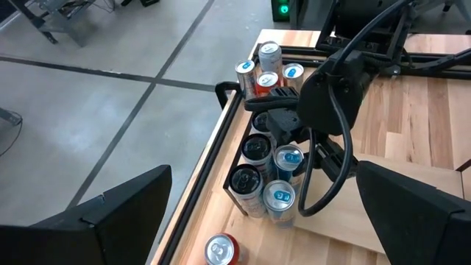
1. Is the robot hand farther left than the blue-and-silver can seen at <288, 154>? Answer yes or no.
yes
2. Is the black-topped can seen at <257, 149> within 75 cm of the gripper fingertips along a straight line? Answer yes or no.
yes
